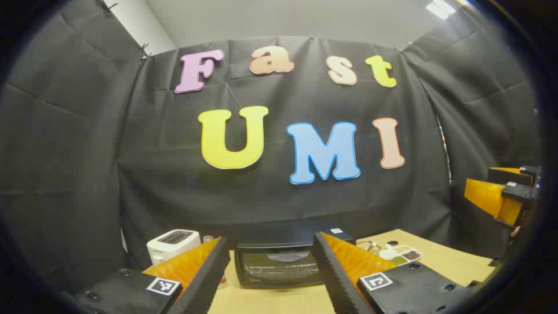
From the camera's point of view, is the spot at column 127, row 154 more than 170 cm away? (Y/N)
N
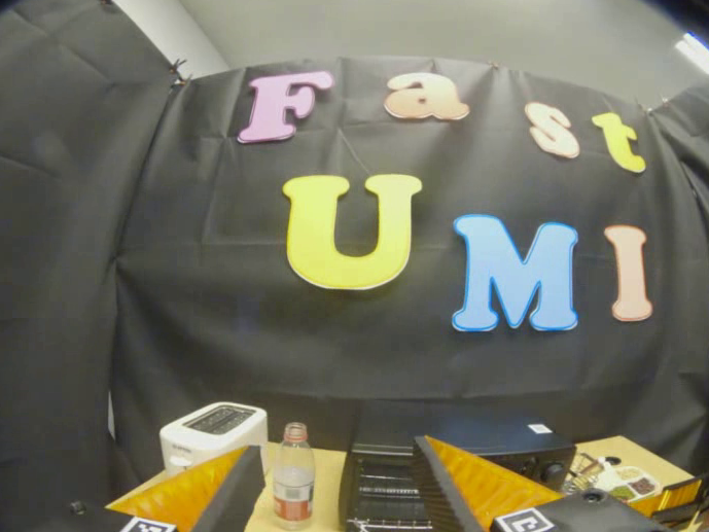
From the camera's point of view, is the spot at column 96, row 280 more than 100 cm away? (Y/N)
N
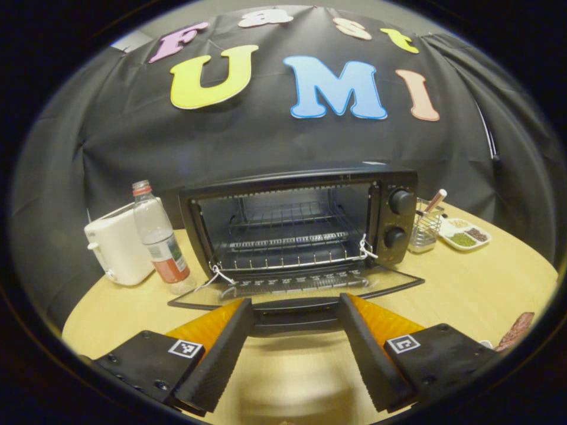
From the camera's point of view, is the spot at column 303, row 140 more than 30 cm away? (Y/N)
Y
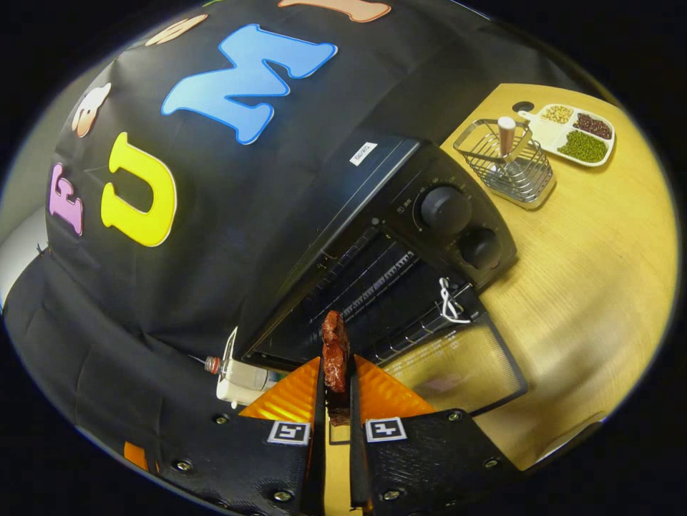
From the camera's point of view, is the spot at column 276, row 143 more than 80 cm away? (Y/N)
N
